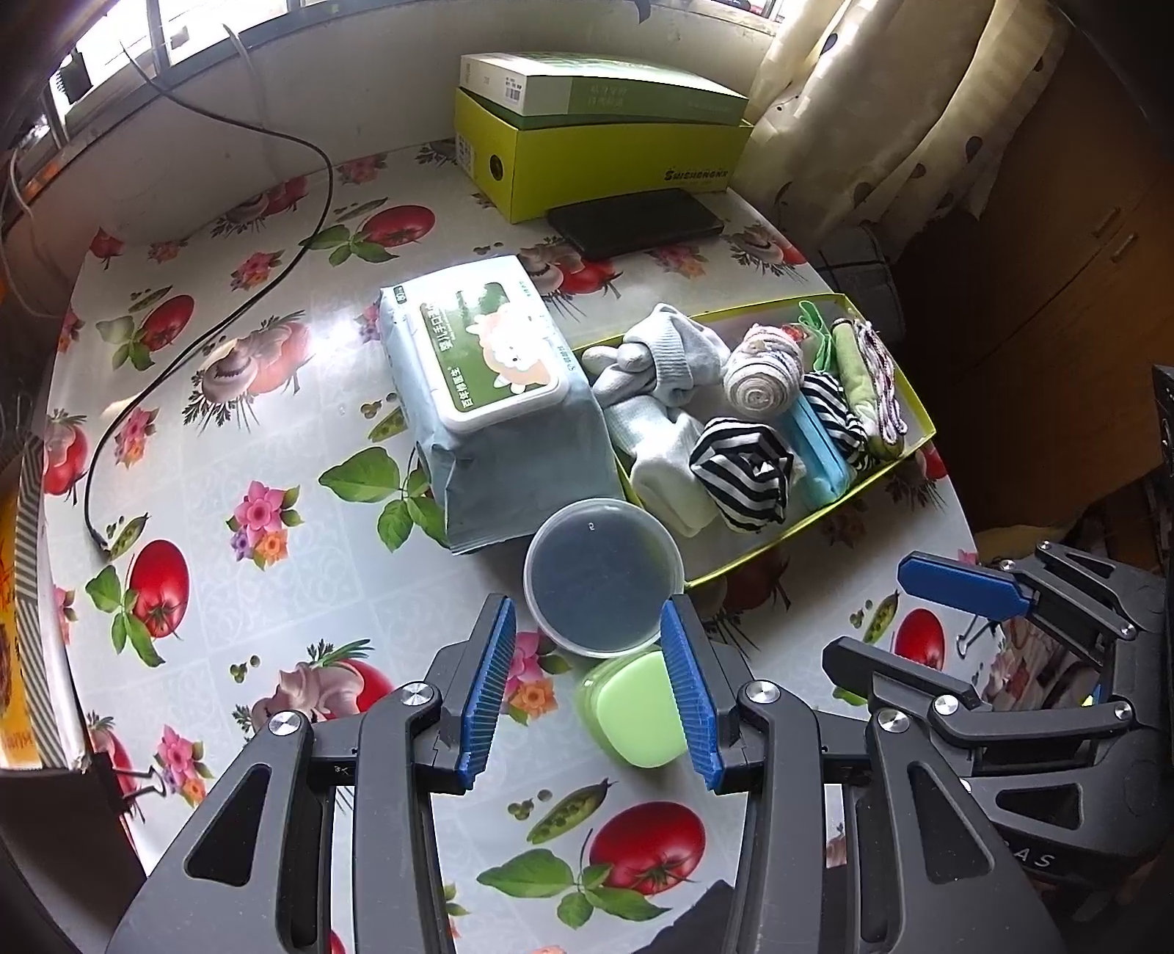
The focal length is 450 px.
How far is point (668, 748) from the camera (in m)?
0.168
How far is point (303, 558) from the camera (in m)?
0.227
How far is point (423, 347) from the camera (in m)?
0.212
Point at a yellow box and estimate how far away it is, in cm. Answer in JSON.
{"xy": [532, 170], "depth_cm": 30.2}
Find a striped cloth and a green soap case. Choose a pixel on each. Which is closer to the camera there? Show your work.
Striped cloth: at (739, 461), depth ≈ 22.0 cm
Green soap case: at (625, 704), depth ≈ 17.3 cm
Compare the depths: 17.3 < 22.0
Answer: green soap case
